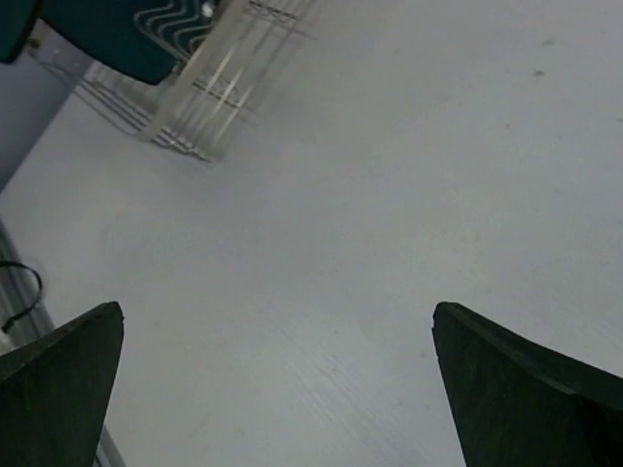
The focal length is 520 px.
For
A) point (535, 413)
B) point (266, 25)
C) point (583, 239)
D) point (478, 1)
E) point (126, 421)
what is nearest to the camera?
point (535, 413)

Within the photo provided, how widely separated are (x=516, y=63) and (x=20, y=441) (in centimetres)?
42.5

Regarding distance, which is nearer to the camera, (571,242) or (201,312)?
(571,242)

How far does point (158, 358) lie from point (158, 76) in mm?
311

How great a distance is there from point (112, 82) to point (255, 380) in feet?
1.534

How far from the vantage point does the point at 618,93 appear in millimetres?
372

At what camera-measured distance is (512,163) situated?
39.2cm

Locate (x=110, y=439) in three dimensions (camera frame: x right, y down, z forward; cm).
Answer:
(-19.4, 19.9, 49.1)

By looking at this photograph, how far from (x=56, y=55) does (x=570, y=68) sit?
0.679 meters

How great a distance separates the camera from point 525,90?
0.405 metres

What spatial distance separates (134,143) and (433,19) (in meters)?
0.366

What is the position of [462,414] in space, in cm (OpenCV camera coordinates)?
(3.7, 4.4, 12.9)

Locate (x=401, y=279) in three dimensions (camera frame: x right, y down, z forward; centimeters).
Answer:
(6.8, 3.5, 40.4)

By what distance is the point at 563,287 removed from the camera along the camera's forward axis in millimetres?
348

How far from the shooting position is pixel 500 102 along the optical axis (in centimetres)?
41.1

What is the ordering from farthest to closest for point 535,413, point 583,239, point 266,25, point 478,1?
point 266,25 → point 478,1 → point 583,239 → point 535,413

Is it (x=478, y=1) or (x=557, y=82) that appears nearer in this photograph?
(x=557, y=82)

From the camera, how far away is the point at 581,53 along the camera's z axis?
39.3 centimetres

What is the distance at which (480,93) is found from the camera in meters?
0.422

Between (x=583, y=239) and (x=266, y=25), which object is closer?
(x=583, y=239)

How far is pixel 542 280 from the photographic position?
14.02 inches

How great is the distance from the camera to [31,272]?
0.638 metres
